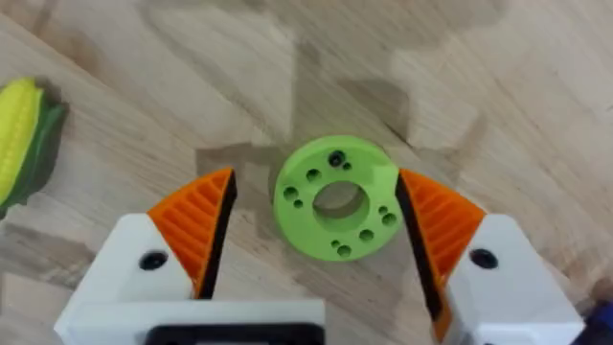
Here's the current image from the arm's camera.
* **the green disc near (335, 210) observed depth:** 25.2 centimeters
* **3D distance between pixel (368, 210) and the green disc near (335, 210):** 2.6 centimeters
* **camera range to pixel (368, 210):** 23.6 centimeters
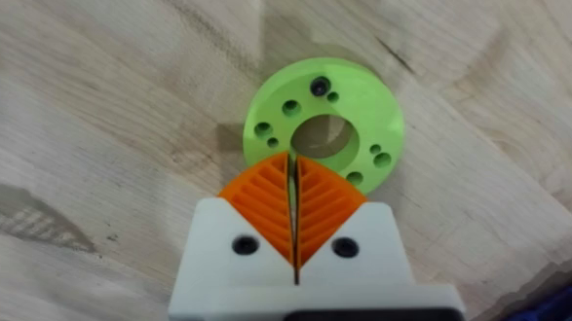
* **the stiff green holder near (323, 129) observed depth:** 21.2 centimeters
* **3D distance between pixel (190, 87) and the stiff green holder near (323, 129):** 7.9 centimeters
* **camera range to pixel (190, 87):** 19.5 centimeters
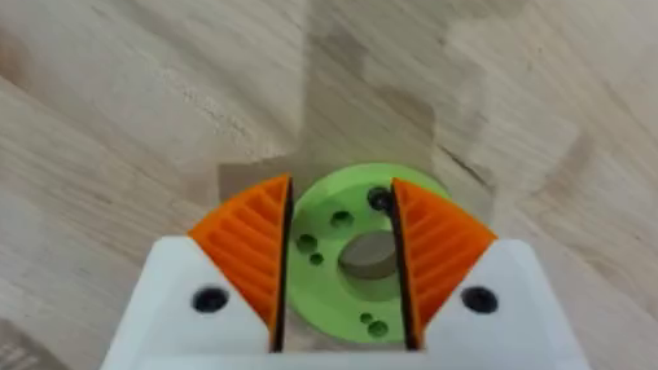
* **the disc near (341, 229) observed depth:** 20.9 centimeters
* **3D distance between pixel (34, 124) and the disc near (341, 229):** 14.0 centimeters
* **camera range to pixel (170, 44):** 19.4 centimeters
